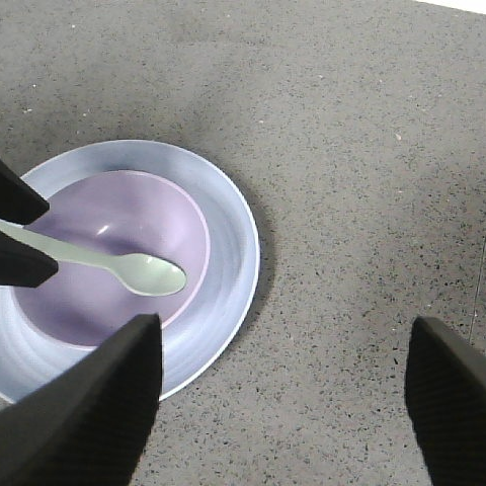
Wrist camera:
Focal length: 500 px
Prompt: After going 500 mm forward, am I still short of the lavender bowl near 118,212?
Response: Nope

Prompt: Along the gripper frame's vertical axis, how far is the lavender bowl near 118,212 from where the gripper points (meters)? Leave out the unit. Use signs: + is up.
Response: -0.062

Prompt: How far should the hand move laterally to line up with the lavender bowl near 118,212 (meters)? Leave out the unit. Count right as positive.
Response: -0.131

